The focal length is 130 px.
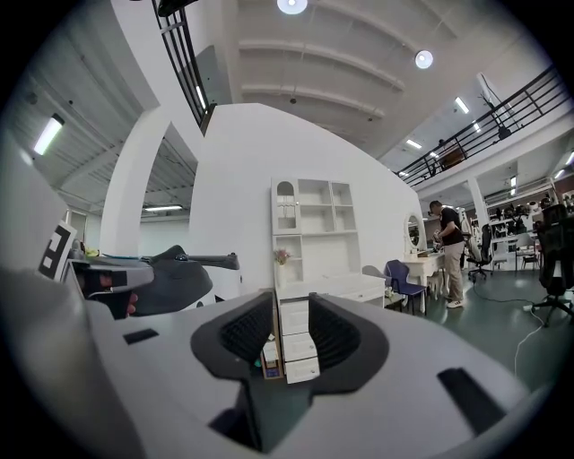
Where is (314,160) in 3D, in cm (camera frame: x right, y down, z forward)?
(36.0, -101.0, 184.9)

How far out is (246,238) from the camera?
1.530 meters

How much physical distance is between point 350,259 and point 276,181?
132.6 cm

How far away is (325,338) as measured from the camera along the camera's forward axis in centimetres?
7.4

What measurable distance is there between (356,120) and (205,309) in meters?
6.138

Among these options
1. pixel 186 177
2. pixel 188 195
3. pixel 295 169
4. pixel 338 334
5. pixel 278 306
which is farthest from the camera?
pixel 188 195

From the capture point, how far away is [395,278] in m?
1.473

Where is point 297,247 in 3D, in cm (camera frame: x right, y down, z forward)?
(8.1, 20.9, 145.4)

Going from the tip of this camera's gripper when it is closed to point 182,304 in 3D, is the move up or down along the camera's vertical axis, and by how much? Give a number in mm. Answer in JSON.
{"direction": "down", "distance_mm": 155}

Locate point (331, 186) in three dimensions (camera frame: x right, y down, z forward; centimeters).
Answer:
(49.8, -51.3, 154.8)

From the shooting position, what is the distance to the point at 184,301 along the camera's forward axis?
0.976 feet

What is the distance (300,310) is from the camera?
35.92 inches

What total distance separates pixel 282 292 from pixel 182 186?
10.113 ft

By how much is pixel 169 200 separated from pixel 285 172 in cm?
283.0

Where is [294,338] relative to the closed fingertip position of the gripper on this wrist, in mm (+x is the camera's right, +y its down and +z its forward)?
(40, 710, 683)

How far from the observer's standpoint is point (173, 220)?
2808mm

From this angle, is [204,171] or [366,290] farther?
[204,171]

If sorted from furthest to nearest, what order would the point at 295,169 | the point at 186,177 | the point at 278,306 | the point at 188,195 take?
the point at 188,195
the point at 186,177
the point at 295,169
the point at 278,306

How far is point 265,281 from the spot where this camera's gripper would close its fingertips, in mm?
1514

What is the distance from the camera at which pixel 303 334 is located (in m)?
0.788

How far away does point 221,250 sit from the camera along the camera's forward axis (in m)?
1.464

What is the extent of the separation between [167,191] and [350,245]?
390.9cm

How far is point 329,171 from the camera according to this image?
1.852 metres

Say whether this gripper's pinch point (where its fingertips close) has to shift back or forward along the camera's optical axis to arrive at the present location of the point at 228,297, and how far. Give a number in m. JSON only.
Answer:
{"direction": "forward", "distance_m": 0.787}

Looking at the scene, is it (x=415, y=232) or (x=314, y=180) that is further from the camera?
(x=415, y=232)

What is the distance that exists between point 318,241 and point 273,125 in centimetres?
194.8

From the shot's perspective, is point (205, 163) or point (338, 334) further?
point (205, 163)
